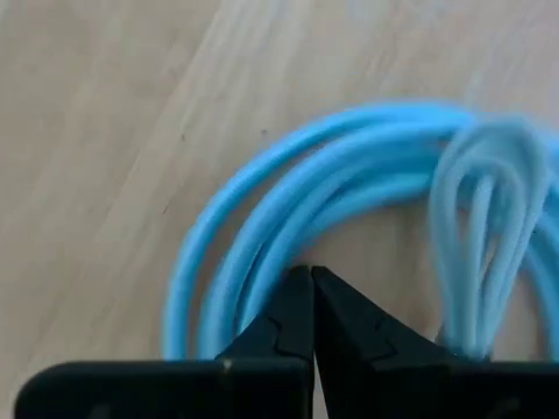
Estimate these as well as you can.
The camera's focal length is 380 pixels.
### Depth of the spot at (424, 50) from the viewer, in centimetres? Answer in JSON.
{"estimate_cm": 10.7}

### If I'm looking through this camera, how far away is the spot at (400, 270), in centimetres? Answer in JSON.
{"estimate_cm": 11.0}

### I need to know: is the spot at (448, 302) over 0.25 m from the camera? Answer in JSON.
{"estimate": false}

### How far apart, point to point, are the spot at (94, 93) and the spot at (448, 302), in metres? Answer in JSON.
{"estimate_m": 0.111}

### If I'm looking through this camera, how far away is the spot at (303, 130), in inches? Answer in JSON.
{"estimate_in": 4.0}

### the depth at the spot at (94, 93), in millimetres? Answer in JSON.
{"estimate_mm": 94}

